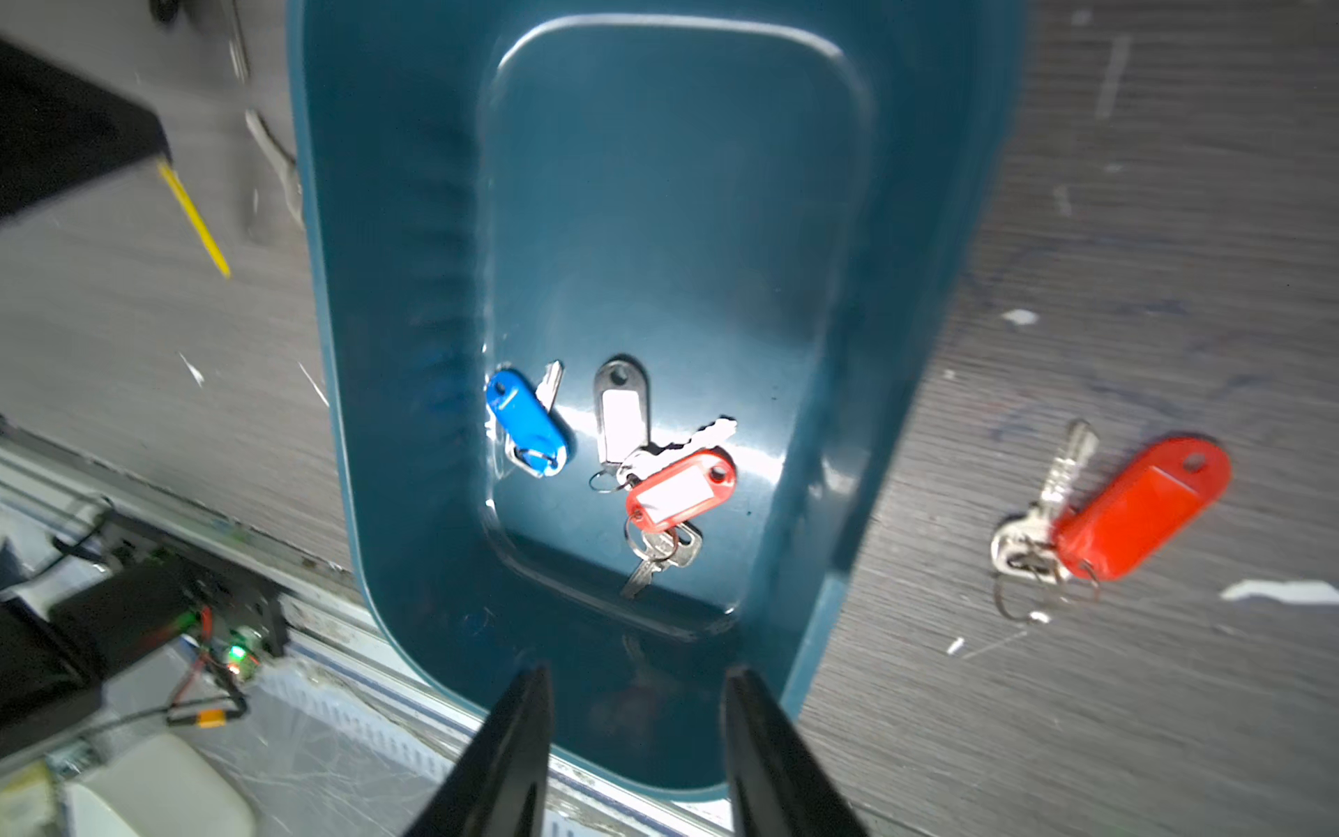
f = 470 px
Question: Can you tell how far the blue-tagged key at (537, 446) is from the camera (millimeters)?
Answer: Along the camera's viewing axis, the blue-tagged key at (537, 446) is 205 mm out.

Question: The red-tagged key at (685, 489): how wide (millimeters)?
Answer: The real width of the red-tagged key at (685, 489) is roughly 23 mm.

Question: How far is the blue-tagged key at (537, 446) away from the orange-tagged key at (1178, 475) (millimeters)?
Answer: The Euclidean distance from the blue-tagged key at (537, 446) to the orange-tagged key at (1178, 475) measures 213 mm.

